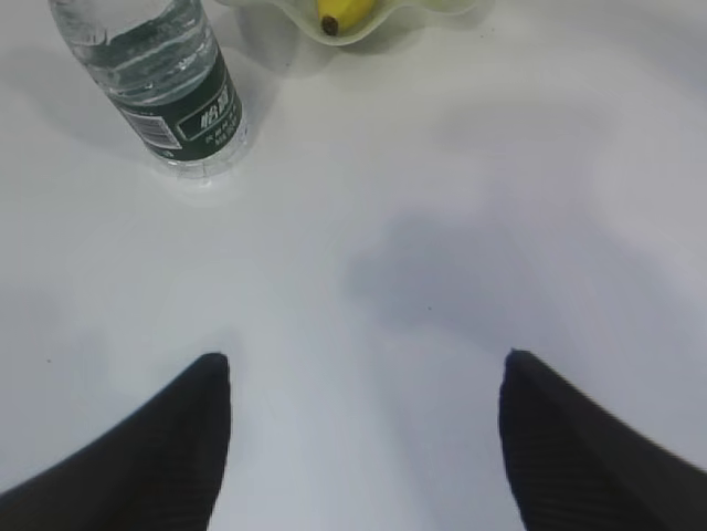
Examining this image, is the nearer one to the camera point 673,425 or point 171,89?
point 171,89

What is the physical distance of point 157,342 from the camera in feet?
0.963

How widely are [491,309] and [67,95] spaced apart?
0.949ft

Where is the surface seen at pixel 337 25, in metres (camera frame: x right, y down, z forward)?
(-0.010, -0.129, 0.317)

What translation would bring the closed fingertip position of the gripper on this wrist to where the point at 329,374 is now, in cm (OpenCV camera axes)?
(-1.5, 3.5, 16.5)

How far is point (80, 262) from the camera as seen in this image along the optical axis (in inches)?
12.15

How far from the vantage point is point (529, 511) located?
0.103 meters

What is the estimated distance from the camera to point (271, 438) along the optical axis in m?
0.276

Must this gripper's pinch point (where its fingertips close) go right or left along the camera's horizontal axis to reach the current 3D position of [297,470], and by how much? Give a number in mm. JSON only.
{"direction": "left", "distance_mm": 31}

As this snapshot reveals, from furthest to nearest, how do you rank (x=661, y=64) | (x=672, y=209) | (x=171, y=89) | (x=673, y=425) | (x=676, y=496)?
(x=661, y=64), (x=672, y=209), (x=673, y=425), (x=171, y=89), (x=676, y=496)

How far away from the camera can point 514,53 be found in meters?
0.350

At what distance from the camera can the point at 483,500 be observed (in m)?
0.265

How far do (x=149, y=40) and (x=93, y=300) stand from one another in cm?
15.2

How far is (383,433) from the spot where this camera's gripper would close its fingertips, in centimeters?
16.8

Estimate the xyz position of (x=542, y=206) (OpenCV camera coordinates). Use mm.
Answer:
(109, -24, 315)

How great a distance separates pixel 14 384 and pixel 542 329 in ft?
0.920

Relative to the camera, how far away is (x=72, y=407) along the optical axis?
0.931 feet

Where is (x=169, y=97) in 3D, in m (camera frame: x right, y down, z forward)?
(-0.083, -0.067, 0.245)

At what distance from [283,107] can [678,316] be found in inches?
10.03

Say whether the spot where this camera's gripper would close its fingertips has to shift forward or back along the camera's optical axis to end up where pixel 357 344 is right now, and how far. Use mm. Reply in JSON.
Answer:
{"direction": "forward", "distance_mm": 170}

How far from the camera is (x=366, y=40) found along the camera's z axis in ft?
1.166

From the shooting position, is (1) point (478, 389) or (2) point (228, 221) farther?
(2) point (228, 221)

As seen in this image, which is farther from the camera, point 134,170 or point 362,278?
point 134,170

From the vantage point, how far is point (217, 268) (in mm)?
306

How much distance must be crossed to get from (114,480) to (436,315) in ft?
0.771

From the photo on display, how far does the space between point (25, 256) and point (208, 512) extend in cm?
26.3

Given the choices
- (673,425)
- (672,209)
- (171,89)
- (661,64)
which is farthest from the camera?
(661,64)
